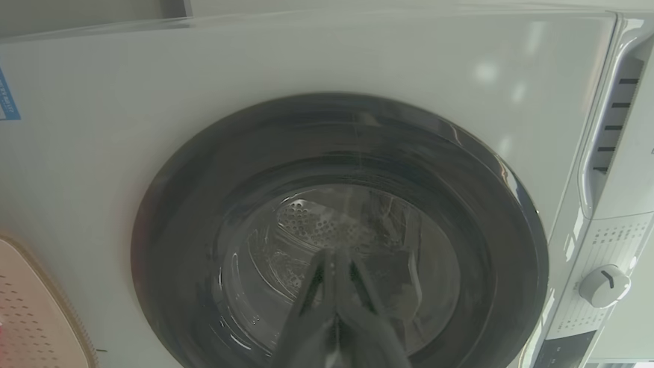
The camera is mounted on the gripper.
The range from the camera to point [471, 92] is 35.4 centimeters.
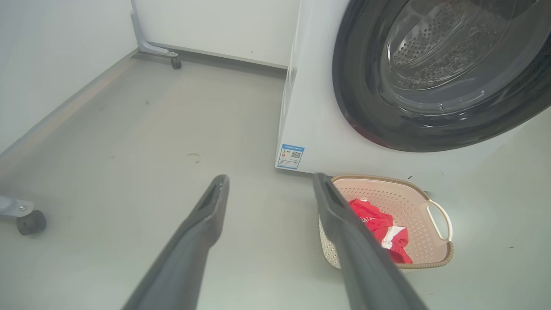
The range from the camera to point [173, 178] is 66.6 centimeters.
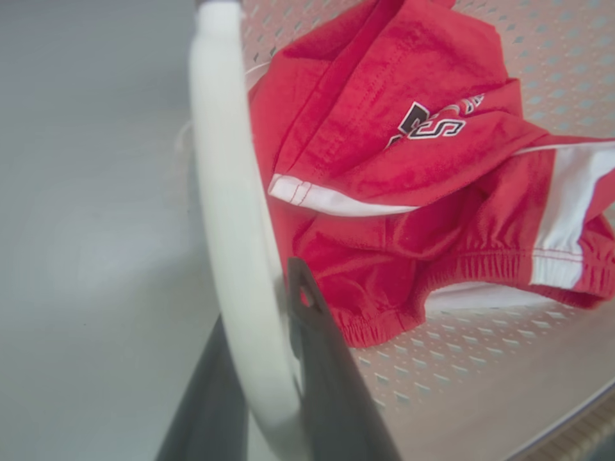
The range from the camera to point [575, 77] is 23.8 centimeters.
